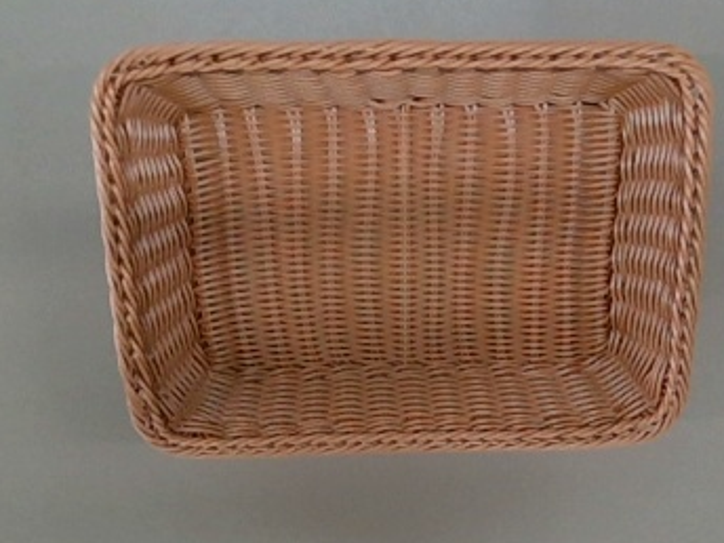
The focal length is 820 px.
Tell me the distance from the camera to the spot at (x=112, y=184). [inches] Round it. Reply in plain English.
18 inches, roughly.
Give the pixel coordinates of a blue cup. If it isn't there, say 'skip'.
skip
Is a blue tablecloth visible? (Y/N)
N
What's the depth of the tape seen at (x=414, y=329) in this frame? [inches] Round it. Reply in plain English. If it isn't there, say 'skip'.
skip
What's the spatial distance between the spot at (x=198, y=438) and the spot at (x=17, y=81)? [inches] Round it. Reply in plain English.
Looks like 10 inches.
Estimate the distance that separates the brown basket seen at (x=388, y=57) and the spot at (x=546, y=106). [inches] Round it. Reply in plain English. If it isn't there, say 'skip'.
5 inches
